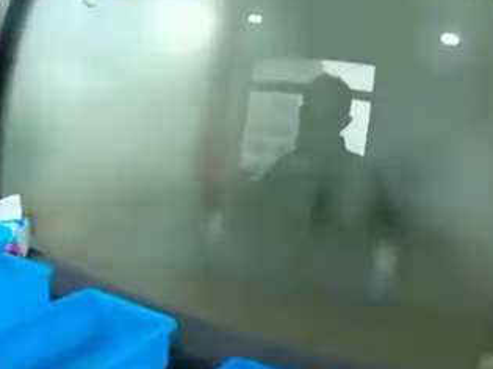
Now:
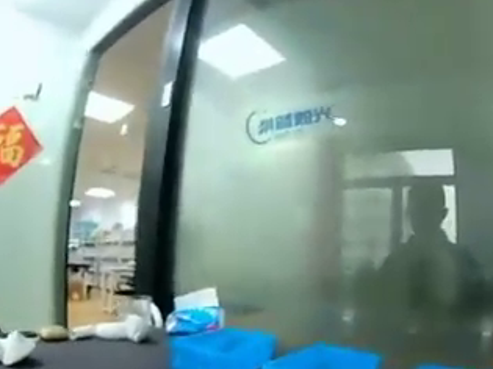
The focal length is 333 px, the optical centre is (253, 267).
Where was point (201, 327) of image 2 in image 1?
out of view
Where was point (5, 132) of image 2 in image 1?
out of view
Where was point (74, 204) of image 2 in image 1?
out of view
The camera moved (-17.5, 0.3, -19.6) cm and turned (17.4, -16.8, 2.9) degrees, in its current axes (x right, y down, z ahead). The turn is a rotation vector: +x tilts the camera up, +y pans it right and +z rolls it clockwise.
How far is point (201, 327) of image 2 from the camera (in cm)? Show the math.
In image 1: out of view, so can't triangulate
Depth by eye ≈ 75.6 cm
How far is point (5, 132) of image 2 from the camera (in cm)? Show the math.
In image 1: out of view, so can't triangulate
Depth by eye ≈ 127.8 cm
